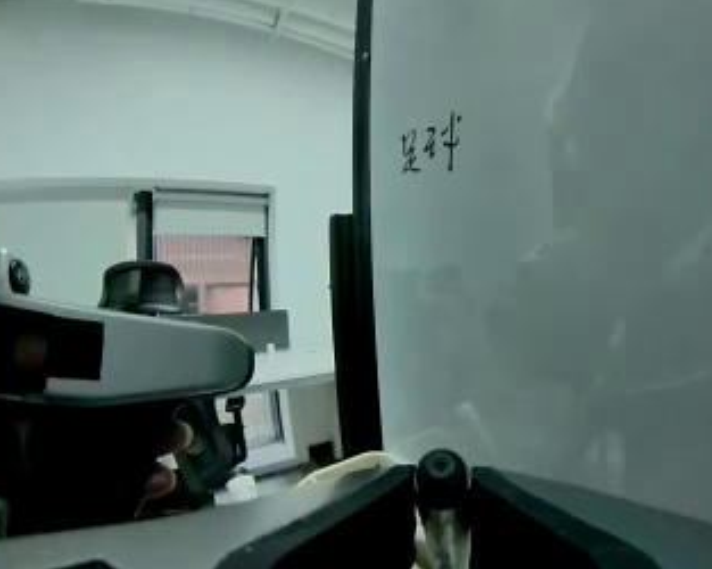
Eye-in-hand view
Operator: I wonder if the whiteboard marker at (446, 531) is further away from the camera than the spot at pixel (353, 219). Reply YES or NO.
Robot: NO.
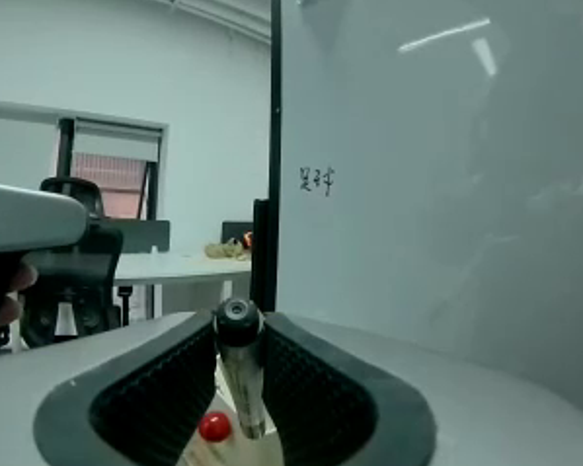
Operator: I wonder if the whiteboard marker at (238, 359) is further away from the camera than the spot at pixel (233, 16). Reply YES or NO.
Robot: NO.
